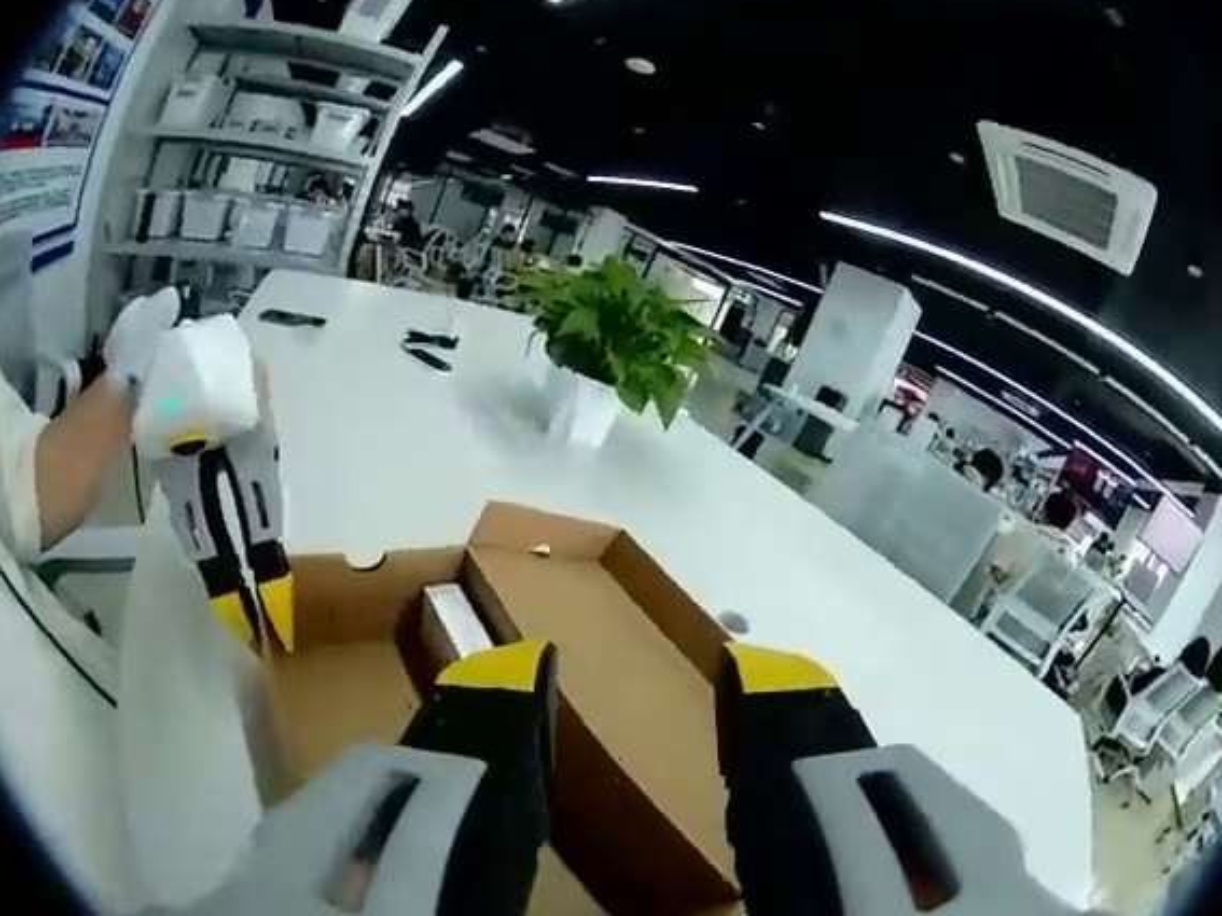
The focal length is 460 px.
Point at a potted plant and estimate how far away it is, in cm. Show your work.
Position in the image: (623, 341)
Edges: (552, 361), (702, 323)
Apparent span = √((702 − 552)² + (361 − 323)²) = 155 px
True span ≈ 26.1 cm
Depth = focal length × true span / apparent span = 460 × 26.1 / 155 = 77.5 cm
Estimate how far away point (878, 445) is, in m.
1.010
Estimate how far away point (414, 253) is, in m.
4.562
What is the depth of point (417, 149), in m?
1.901
